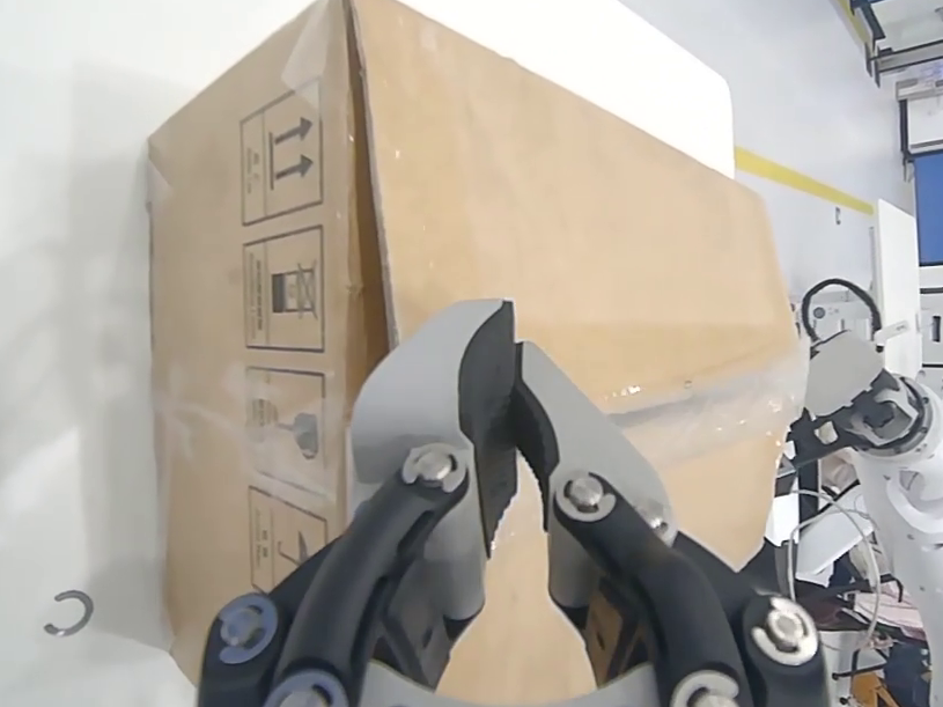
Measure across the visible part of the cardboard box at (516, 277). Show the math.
Real size ≈ 33.6 cm
Opposite edges: (154, 354), (767, 225)
Apparent size = sqrt((767 - 154)^2 + (354 - 225)^2) = 626 px
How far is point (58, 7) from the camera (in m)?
0.21
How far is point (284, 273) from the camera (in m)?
0.15
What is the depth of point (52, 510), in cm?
21.6
